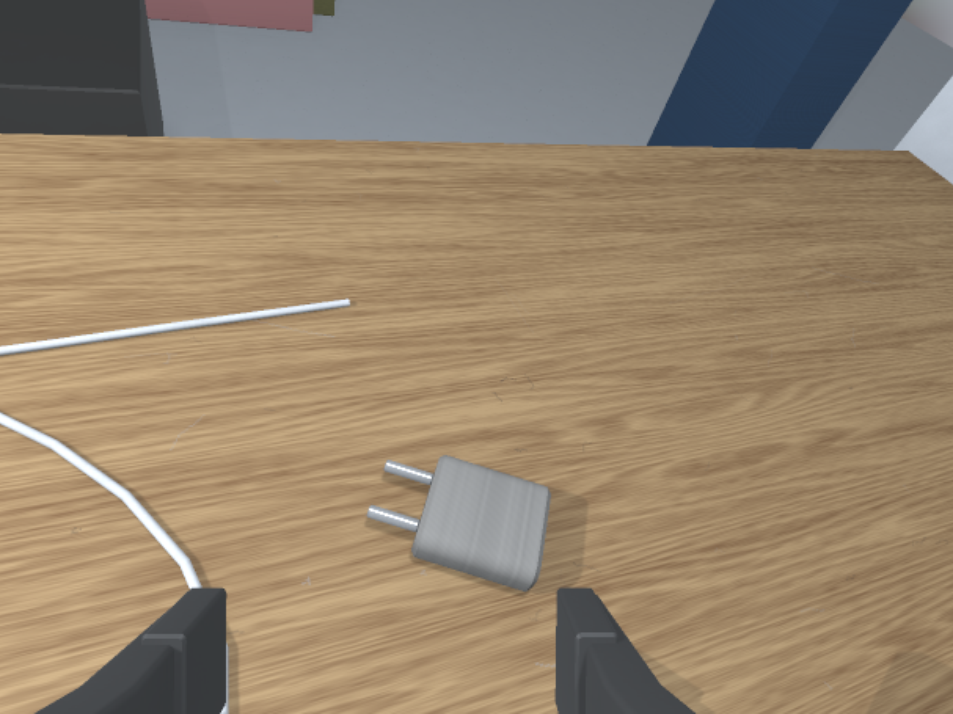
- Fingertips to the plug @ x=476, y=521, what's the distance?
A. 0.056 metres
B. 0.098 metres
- B
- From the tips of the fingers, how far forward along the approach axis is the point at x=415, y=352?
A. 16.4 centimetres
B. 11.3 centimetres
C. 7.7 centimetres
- A
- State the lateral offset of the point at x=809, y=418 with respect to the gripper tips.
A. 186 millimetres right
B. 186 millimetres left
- A
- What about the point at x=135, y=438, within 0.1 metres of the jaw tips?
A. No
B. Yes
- A
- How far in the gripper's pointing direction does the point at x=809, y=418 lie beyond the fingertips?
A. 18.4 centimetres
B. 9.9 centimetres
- A
